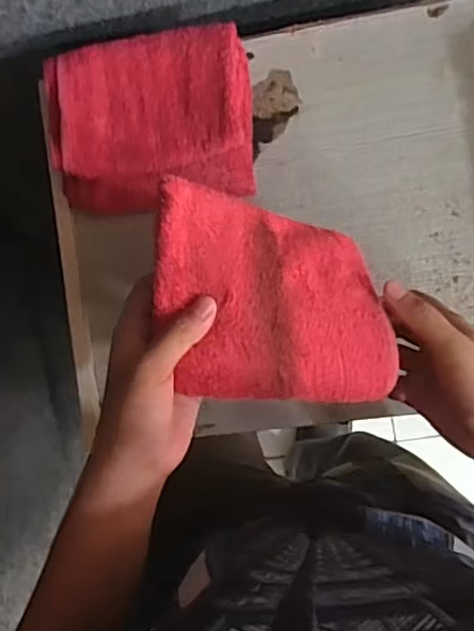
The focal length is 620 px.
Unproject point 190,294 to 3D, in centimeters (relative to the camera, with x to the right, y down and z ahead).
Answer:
(-2.7, -1.0, 35.0)

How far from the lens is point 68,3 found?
0.47m

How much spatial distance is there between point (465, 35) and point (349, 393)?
285mm

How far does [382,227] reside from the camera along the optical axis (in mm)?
477

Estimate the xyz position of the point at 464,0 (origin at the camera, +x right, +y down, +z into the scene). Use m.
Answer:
(0.161, -0.223, 0.479)

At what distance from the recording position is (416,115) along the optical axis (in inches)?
18.83

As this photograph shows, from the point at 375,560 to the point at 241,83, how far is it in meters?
0.33

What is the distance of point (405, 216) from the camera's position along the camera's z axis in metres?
0.48

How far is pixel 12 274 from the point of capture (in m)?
0.89

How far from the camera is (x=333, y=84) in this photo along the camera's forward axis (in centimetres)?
48.5

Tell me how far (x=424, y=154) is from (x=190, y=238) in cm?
21.8

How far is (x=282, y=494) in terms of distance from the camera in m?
0.52

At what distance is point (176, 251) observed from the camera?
34.9 centimetres

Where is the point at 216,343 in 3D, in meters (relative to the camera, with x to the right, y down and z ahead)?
(-0.013, 0.018, 0.347)

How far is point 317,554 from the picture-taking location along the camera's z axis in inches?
13.57
